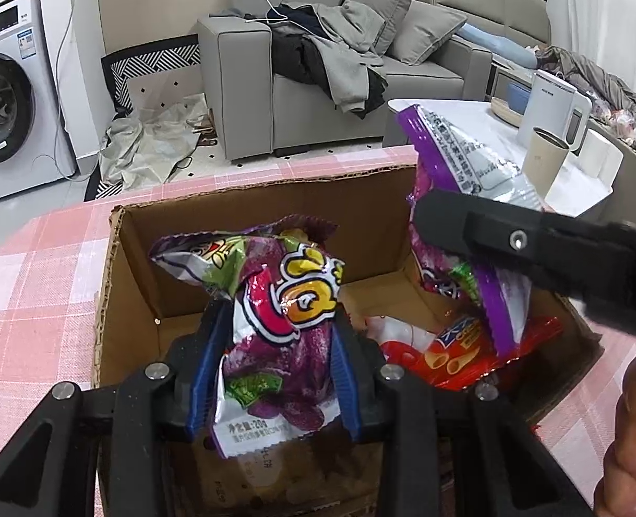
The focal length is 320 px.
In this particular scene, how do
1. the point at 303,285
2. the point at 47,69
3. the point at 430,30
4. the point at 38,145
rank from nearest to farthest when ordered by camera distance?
the point at 303,285 → the point at 47,69 → the point at 38,145 → the point at 430,30

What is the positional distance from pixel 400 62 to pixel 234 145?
4.263 feet

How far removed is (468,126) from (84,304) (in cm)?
128.5

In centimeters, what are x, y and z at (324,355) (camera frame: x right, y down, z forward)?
(0.3, 3.3, 10.7)

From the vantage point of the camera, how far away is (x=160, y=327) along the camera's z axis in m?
0.274

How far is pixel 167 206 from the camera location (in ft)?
0.687

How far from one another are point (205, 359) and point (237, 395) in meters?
0.033

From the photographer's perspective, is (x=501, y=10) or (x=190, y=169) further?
(x=501, y=10)

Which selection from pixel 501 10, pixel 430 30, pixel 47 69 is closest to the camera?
pixel 47 69

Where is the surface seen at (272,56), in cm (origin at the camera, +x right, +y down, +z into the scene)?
(-17.8, -88.3, 120.9)

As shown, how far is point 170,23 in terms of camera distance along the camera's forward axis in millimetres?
1741

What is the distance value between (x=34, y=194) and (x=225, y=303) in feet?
6.990

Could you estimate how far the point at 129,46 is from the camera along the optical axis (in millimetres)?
1720

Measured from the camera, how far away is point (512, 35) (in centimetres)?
262.5

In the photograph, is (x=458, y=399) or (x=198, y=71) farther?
(x=198, y=71)

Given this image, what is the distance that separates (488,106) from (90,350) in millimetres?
1807

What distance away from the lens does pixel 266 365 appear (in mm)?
104

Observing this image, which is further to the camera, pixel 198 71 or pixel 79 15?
pixel 198 71

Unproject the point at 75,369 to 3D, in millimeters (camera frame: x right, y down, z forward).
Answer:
(-233, 119, 239)

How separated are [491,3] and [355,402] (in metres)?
4.068

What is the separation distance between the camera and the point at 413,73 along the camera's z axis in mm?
1694

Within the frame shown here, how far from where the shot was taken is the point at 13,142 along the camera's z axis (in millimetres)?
1045

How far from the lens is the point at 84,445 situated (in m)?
0.052
